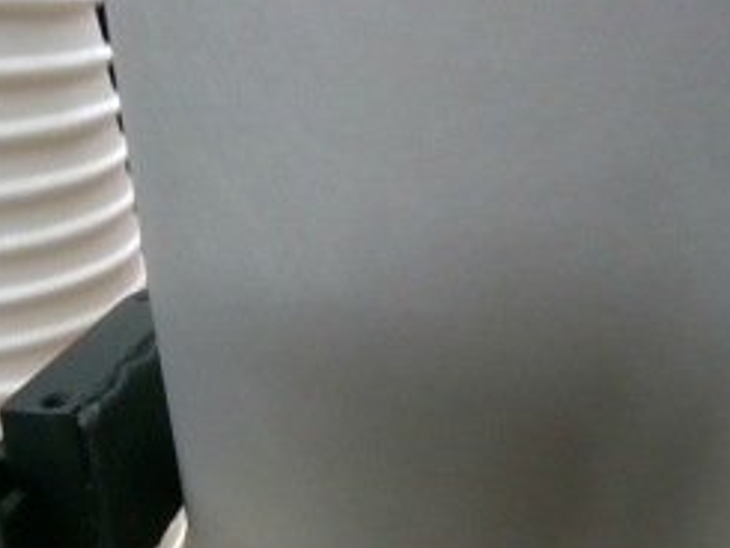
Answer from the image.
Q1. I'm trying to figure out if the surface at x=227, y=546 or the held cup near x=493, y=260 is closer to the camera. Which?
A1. the held cup near x=493, y=260

